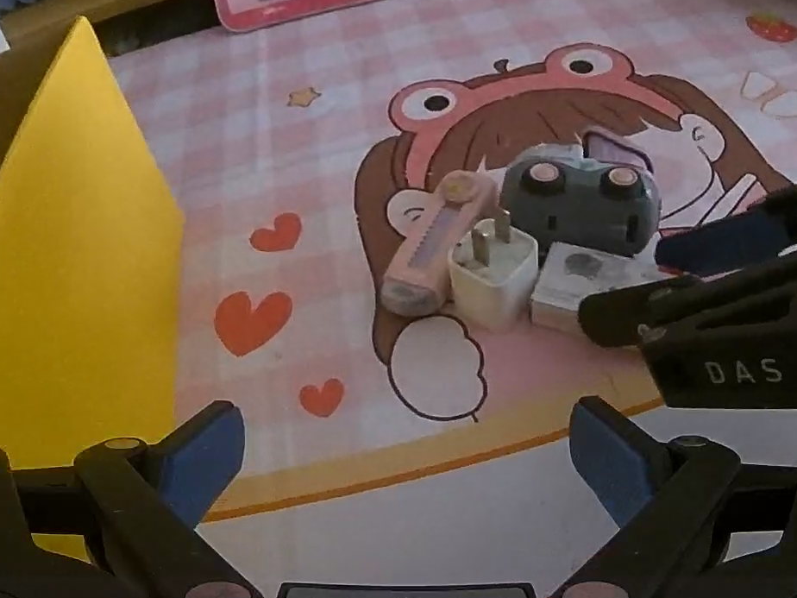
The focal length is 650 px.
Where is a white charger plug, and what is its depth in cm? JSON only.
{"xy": [492, 276], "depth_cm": 22.3}
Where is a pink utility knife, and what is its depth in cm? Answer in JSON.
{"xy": [434, 242], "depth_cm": 25.2}
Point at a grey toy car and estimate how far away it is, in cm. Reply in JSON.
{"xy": [580, 203], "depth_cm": 22.8}
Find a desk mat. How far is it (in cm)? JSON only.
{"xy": [270, 142], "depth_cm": 33.8}
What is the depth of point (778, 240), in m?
0.186
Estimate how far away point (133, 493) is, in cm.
8.1
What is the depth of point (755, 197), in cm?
26.2
